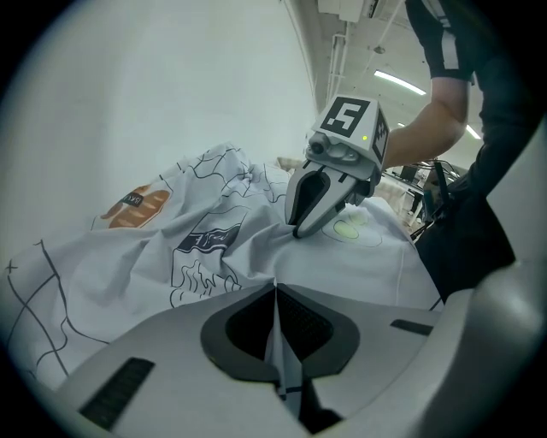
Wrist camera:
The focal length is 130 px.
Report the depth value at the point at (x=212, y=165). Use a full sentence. Seen from the camera, the point at (x=212, y=165) lies at a depth of 25.9 cm.
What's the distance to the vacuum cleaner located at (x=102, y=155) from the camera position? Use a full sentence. This photo doesn't show any vacuum cleaner.
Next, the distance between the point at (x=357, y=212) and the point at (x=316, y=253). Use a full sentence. Measured point to point, the point at (x=357, y=212) and the point at (x=316, y=253) are 18.5 cm apart.
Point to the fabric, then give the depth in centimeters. (x=214, y=249), 14.6 cm
